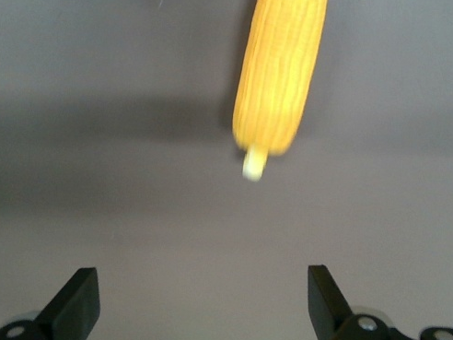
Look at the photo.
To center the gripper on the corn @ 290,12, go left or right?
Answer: Right.
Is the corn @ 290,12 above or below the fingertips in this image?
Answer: Above.
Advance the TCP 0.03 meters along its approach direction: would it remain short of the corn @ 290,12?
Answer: Yes.
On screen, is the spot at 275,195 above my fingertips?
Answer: Yes.
